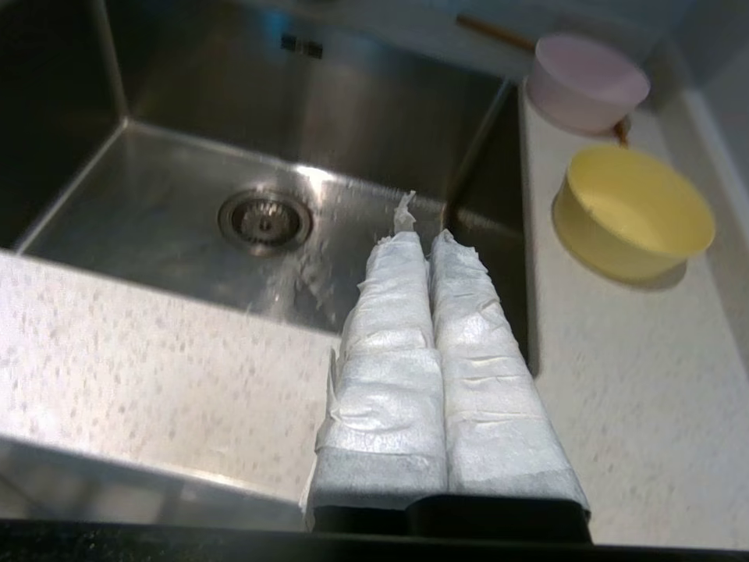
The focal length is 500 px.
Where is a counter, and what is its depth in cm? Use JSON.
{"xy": [637, 406], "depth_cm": 32.1}
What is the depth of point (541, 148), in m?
0.481
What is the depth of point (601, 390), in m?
0.324
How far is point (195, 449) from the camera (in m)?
0.247
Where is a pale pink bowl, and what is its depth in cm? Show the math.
Pixel: (587, 81)
Edges: (533, 63), (634, 109)
Size in pixels = sqrt((634 - 533)**2 + (109 - 63)**2) = 111 px
Real size ~ 10.6 cm
Distance = focal length * real size / size in pixels = 500 * 10.6 / 111 = 47.7 cm
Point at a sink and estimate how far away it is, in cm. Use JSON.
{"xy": [185, 211], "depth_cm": 63.7}
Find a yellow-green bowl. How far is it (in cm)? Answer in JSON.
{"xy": [633, 211], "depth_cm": 42.3}
